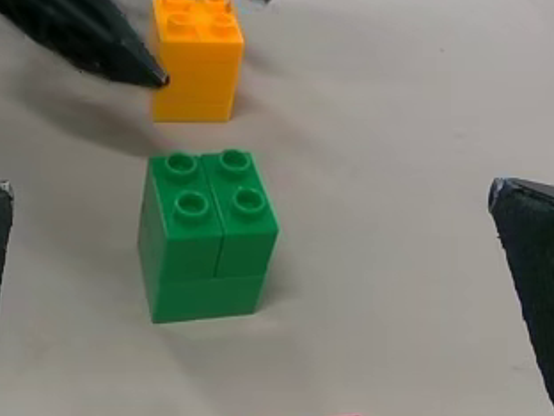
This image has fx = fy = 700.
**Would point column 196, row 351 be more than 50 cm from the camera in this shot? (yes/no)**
no

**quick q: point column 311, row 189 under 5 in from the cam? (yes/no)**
no

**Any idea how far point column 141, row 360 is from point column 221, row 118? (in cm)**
10.7

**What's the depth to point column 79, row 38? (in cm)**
21.2

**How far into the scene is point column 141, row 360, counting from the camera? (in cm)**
19.1

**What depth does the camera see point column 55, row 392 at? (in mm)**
178

